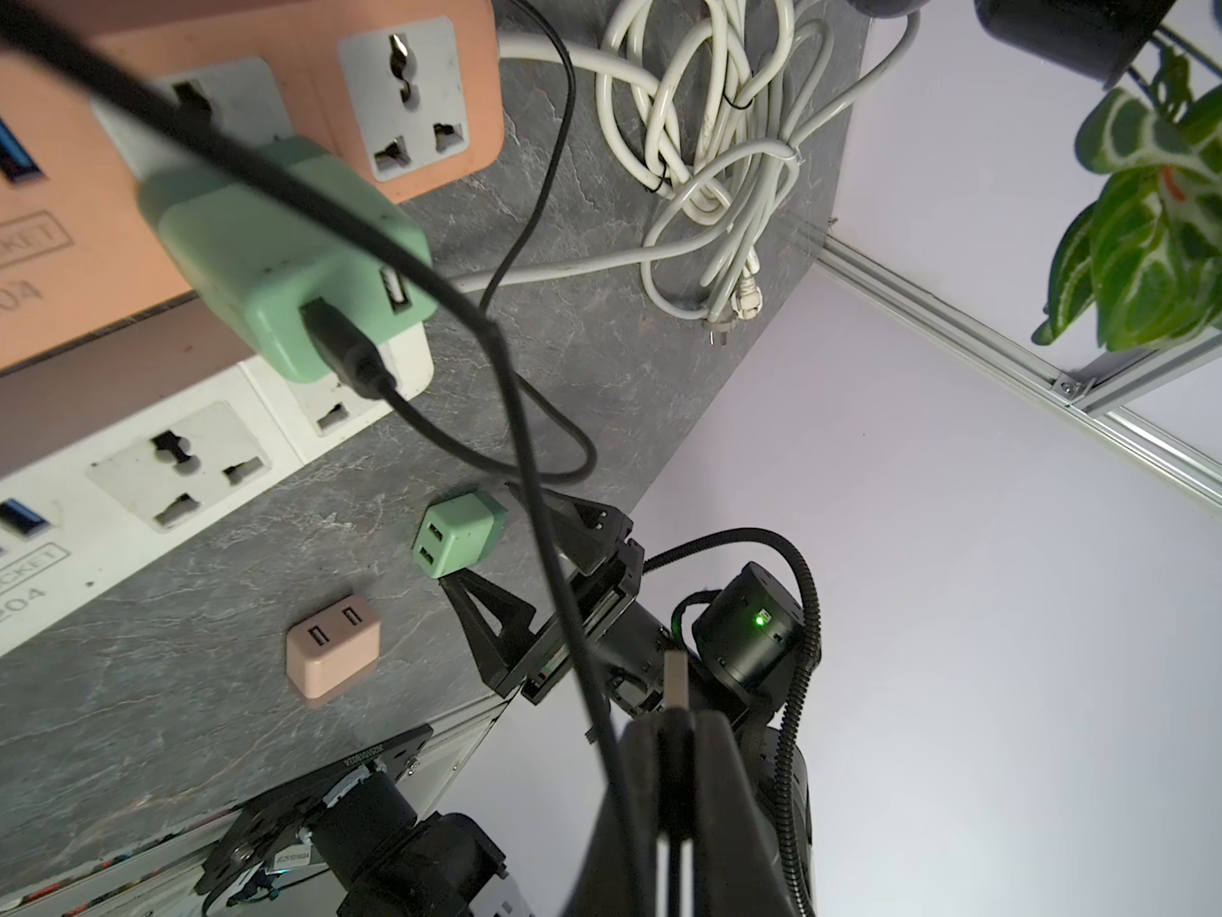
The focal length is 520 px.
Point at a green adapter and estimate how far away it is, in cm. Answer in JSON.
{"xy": [462, 523], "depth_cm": 30.8}
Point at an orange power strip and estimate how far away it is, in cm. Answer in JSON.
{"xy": [65, 262], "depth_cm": 10.6}
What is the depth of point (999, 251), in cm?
58.1
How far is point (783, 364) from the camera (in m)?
0.75
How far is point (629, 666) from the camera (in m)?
0.29
